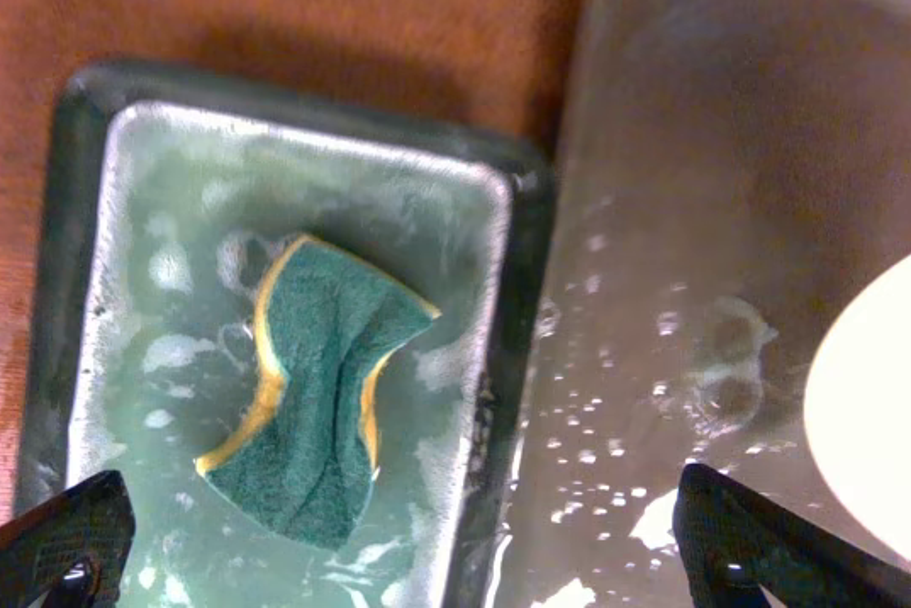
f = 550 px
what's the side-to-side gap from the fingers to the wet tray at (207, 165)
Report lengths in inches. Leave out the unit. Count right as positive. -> -3.3
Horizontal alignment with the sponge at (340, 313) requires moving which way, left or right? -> left
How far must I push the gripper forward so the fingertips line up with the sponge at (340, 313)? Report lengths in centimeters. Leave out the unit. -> 12.7
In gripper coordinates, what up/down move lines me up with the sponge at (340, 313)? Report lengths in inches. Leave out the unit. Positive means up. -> -1.1
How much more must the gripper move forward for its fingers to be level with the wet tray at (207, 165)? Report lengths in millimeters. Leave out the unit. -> 162
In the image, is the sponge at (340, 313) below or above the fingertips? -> above
